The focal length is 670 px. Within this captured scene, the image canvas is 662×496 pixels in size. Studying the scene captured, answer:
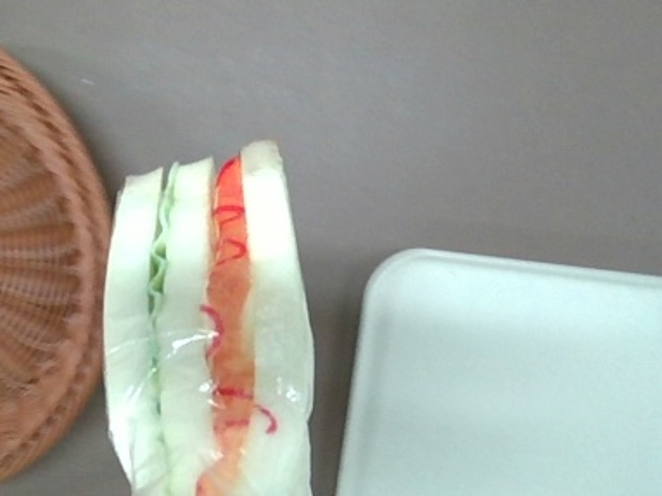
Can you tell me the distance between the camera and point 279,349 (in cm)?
14.2

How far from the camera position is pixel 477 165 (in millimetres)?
424

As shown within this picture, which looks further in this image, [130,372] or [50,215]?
[50,215]

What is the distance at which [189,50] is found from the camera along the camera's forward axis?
16.18 inches

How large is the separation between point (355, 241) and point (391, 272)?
3.0 centimetres

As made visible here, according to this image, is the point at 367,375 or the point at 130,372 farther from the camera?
the point at 367,375

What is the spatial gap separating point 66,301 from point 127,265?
28.2 cm

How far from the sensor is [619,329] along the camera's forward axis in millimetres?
434

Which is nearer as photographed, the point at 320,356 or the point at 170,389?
the point at 170,389

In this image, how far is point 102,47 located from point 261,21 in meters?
0.10

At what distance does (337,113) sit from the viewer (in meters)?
0.42

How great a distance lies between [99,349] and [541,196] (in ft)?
0.92

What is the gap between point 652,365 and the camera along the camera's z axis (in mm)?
437

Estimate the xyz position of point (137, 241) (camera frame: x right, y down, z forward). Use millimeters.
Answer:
(-46, -2, 155)

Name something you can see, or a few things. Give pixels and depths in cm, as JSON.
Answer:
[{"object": "cream tray", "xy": [574, 443], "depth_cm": 44.0}, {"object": "sandwich", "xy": [211, 346], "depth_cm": 14.0}]

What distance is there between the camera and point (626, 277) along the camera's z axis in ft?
1.41

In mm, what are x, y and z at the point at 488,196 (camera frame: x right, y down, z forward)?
(95, -30, 426)

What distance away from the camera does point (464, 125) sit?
1.383 ft
